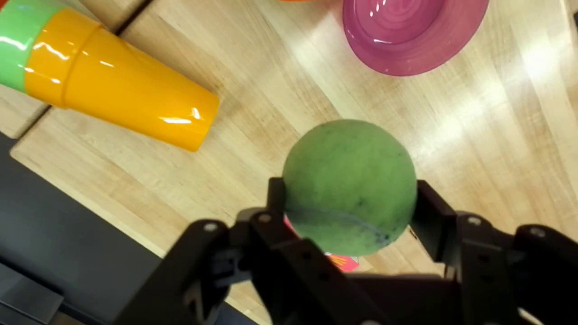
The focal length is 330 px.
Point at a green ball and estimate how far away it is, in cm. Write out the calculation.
Location: (350, 181)
Edge pixels: (349, 120), (349, 255)
Size in the image = 255 - 120 = 135 px
Real size ~ 6.4 cm
Distance from the camera = focal length * real size / size in the image = 330 * 6.4 / 135 = 15.6 cm
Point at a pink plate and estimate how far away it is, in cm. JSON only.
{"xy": [408, 34], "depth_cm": 32.4}
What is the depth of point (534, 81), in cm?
35.9
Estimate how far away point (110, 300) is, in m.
2.101
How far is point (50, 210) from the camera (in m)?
1.690
